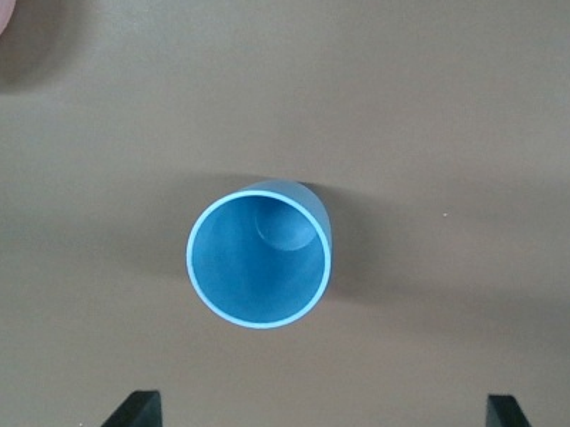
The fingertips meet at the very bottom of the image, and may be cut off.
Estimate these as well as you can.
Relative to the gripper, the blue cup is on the left.
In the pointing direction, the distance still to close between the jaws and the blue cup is 9.2 inches.
